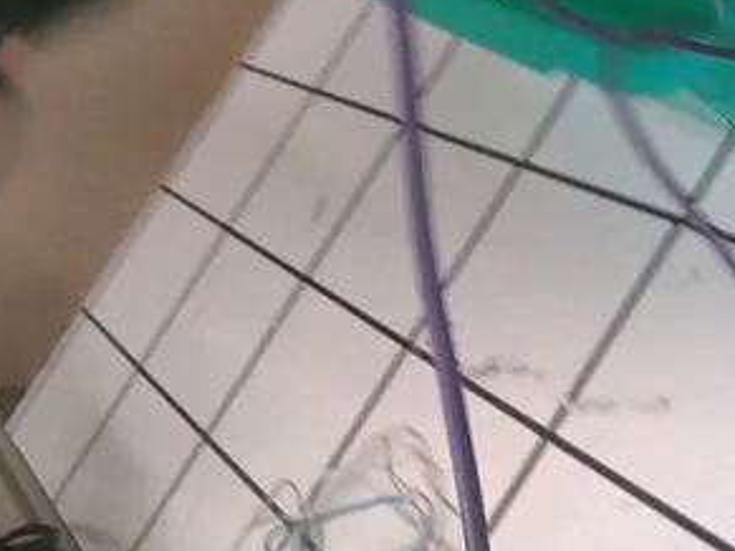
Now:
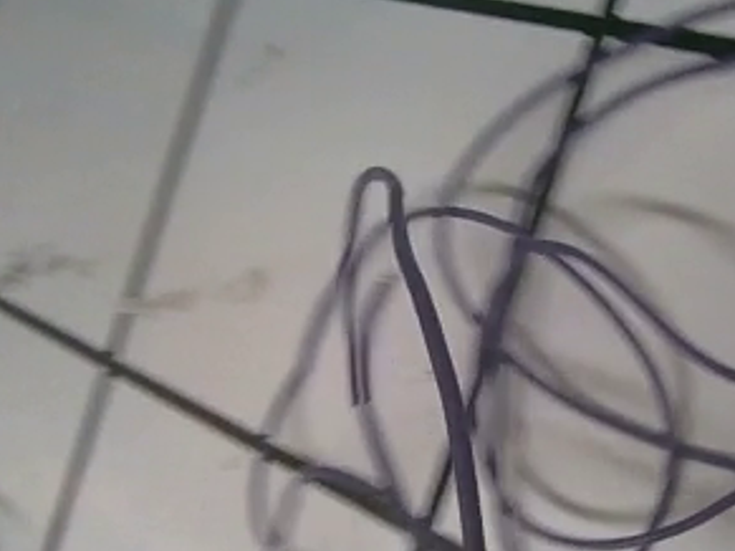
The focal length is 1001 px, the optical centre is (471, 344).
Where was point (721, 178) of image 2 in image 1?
out of view
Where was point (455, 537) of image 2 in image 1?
out of view
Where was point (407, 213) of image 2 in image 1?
out of view
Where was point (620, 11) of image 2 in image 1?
out of view
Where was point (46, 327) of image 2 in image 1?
[505, 406]
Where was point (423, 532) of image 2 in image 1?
out of view
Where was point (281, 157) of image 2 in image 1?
[690, 336]
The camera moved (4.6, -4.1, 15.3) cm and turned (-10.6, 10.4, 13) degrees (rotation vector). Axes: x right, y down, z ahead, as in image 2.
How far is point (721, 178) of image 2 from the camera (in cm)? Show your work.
In image 1: out of view, so can't triangulate
Depth by eye ≈ 16.7 cm
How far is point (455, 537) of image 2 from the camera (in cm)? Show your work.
In image 1: out of view, so can't triangulate
Depth by eye ≈ 18.6 cm
